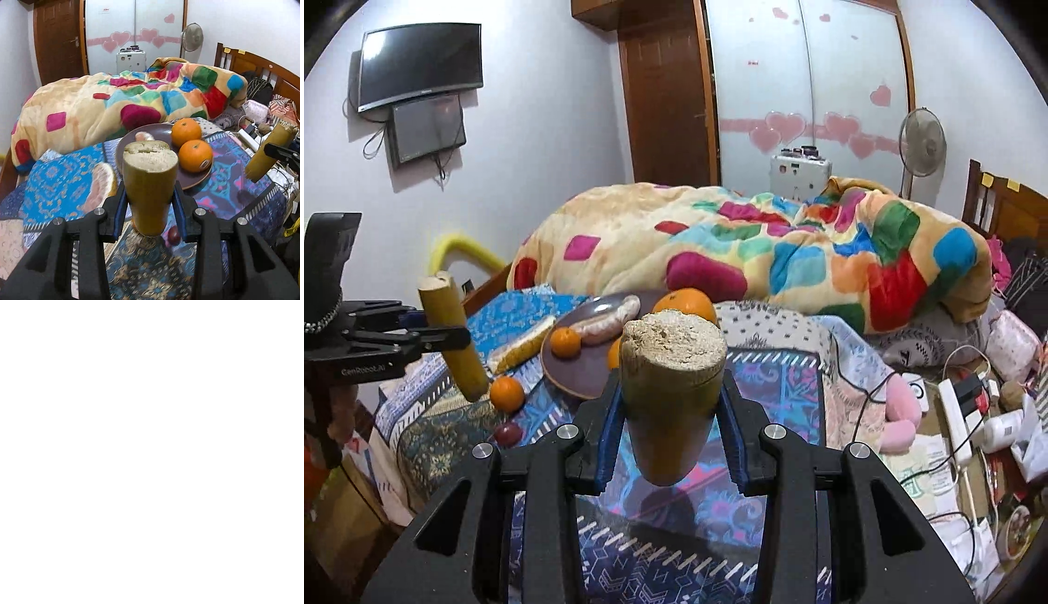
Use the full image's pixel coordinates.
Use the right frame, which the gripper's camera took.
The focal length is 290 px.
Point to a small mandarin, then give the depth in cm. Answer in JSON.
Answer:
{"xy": [565, 342], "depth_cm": 28.3}

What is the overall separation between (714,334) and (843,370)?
0.407 m

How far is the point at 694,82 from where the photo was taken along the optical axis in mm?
1950

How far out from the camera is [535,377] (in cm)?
28.4

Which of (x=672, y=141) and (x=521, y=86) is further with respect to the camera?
(x=672, y=141)

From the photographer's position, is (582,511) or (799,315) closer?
(582,511)

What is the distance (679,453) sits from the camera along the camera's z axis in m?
0.104

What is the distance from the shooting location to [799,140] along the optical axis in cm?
155.2

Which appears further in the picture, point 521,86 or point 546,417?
point 521,86

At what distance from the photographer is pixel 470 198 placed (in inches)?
44.26

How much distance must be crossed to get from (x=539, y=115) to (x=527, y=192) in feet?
1.824

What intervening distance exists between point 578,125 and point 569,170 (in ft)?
1.341

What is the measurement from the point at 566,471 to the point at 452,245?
1.432m

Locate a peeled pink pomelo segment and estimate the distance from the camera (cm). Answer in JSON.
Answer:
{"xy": [606, 320], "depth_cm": 31.5}

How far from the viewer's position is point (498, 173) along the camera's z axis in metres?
1.258

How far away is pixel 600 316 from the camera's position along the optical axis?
1.097ft

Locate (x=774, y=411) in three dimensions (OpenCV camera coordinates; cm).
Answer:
(9.0, 8.7, 22.0)

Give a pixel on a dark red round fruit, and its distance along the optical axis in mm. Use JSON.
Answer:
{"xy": [510, 433], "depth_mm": 204}

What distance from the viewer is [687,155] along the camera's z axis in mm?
2372

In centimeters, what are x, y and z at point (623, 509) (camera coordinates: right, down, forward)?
(-3.0, 13.9, 16.1)
